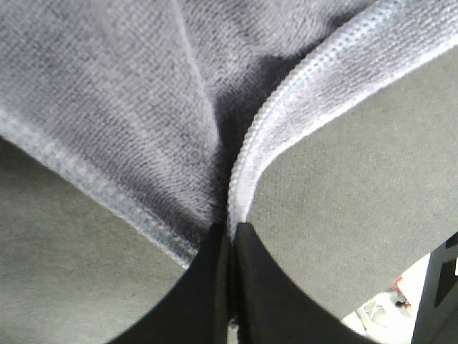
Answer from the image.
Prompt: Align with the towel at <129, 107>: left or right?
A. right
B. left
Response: B

